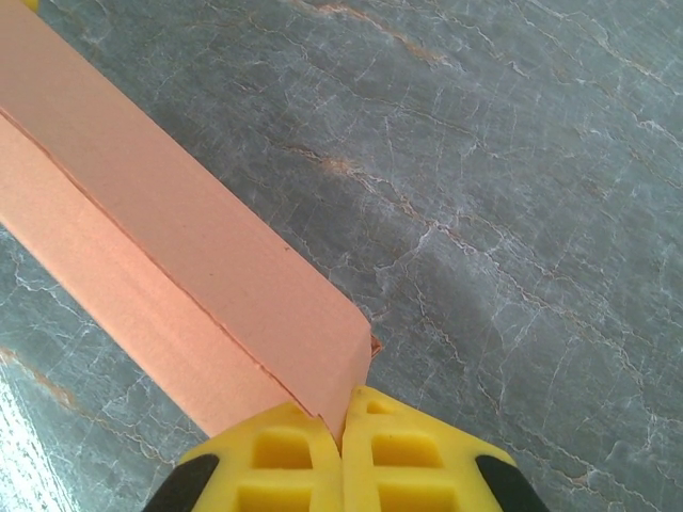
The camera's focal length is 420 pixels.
The left-right offset of the box at (160,245) with respect to the end effector is 3.9 cm to the left.
In the wrist camera frame, the gripper points at the box at (160,245) by going up.
Measured along the approach axis, the fingertips are short of the box at (160,245) by 1.0 cm.
